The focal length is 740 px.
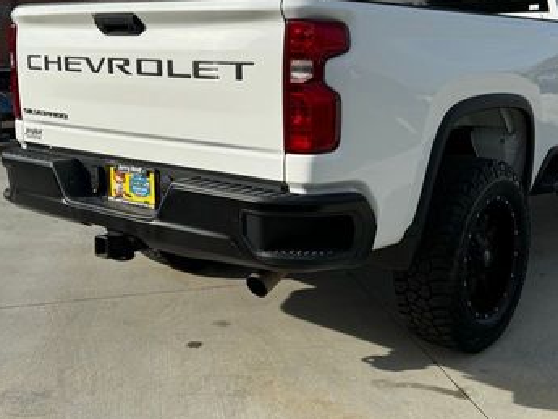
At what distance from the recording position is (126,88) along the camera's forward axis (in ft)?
10.7

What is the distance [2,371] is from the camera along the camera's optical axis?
3.53 meters

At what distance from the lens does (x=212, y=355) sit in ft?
11.9

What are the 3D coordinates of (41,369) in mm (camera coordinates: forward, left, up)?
(3531, 1081, -724)

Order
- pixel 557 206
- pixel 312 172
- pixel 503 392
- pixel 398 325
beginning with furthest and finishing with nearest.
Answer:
1. pixel 557 206
2. pixel 398 325
3. pixel 503 392
4. pixel 312 172

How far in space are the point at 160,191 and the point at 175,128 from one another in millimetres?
275

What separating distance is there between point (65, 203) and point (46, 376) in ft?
2.55

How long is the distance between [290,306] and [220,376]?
90cm

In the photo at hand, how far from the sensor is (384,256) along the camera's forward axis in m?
3.03

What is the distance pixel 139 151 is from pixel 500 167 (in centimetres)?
165

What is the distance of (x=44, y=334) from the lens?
13.0 feet

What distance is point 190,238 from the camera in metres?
2.92

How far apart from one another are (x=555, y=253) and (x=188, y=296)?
250cm

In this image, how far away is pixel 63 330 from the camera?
3.99 meters

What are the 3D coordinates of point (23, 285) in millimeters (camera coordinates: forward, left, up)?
(4739, 1574, -460)

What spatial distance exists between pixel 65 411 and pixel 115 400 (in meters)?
0.20

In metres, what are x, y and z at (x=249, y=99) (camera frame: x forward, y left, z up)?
(2.74, 0.11, 0.41)

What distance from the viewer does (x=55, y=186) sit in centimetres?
350

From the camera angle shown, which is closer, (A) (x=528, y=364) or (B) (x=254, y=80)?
(B) (x=254, y=80)

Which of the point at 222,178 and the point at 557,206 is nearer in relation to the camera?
the point at 222,178

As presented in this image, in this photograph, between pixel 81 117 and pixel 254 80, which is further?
pixel 81 117

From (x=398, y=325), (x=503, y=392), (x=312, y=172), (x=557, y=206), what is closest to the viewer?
(x=312, y=172)

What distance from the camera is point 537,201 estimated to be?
21.2ft
